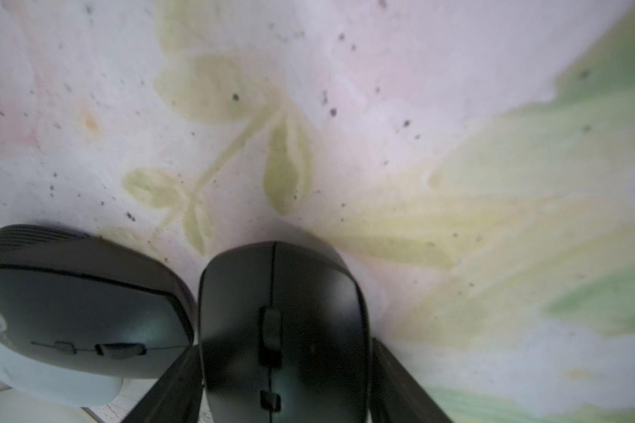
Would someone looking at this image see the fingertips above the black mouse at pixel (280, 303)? No.
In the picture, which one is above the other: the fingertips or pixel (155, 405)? In the picture, the fingertips are above pixel (155, 405).
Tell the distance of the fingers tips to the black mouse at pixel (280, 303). That's about 0.034 metres.
